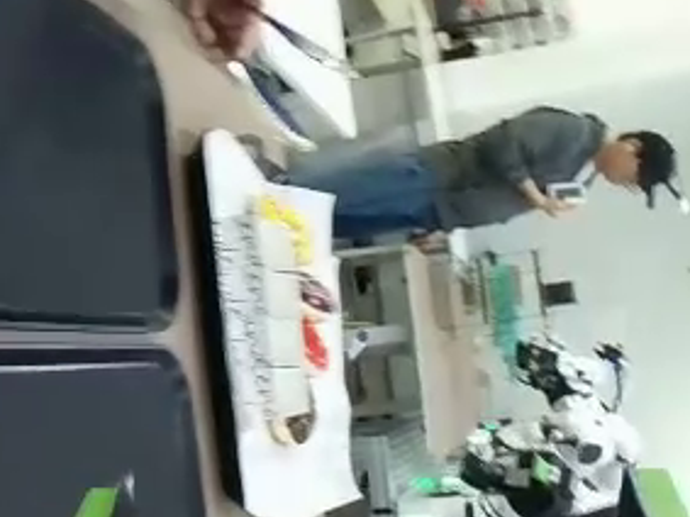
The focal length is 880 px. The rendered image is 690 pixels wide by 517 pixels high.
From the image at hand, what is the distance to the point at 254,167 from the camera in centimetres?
100.2

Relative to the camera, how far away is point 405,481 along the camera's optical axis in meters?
2.764

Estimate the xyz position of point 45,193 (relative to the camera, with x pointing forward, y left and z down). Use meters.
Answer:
(0.598, 0.211, -0.044)

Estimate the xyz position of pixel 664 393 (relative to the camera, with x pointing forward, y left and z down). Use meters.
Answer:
(4.486, -1.701, 0.736)

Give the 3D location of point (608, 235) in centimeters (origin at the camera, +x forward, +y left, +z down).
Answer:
(472.1, -144.8, -11.8)

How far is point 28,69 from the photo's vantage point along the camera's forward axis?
592 millimetres

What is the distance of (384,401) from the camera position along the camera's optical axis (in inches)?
116.57

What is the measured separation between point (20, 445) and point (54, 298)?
0.364 ft

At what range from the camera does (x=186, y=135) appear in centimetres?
86.8

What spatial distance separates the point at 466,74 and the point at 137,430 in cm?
409.7

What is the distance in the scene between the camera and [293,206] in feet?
3.379

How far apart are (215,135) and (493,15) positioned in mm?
3856

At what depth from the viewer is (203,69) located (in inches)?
36.77

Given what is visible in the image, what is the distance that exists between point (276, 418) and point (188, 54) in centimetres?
38.8

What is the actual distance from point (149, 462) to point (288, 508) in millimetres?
247

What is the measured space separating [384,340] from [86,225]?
2.312 metres

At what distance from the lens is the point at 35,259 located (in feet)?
1.891

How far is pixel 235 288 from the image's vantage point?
84.5cm
